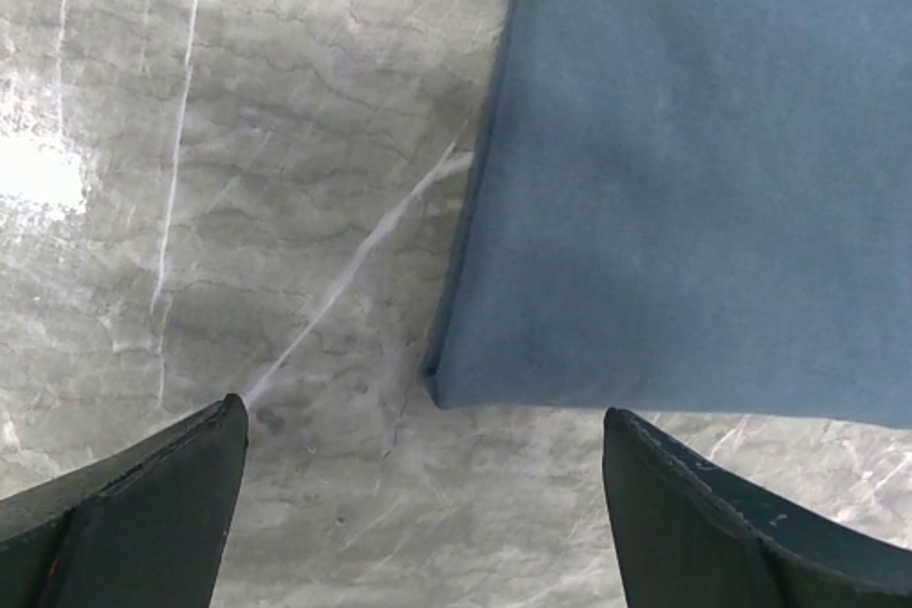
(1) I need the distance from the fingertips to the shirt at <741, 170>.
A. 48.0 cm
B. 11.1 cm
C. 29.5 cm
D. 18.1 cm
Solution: B
